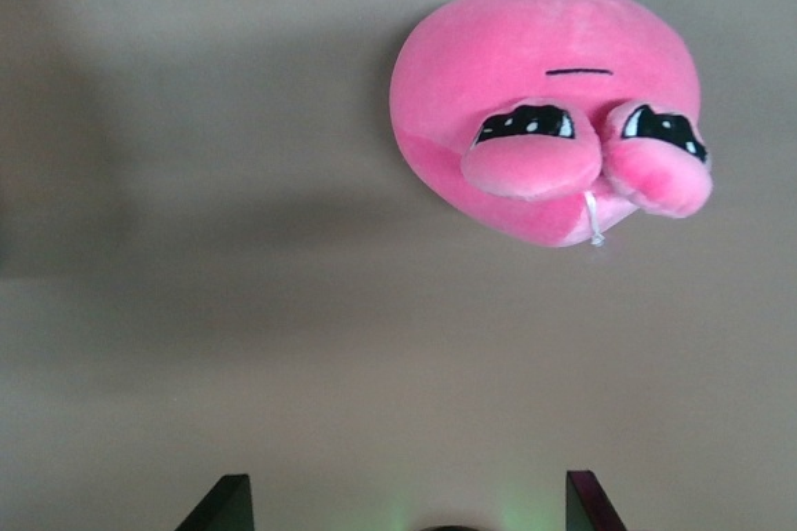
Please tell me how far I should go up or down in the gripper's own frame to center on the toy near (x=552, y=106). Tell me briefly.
Go 13.3 cm up.
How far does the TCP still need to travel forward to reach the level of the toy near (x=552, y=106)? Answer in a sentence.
The remaining forward travel before the fingers are even with the toy near (x=552, y=106) is 10.0 cm.
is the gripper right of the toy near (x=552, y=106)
No
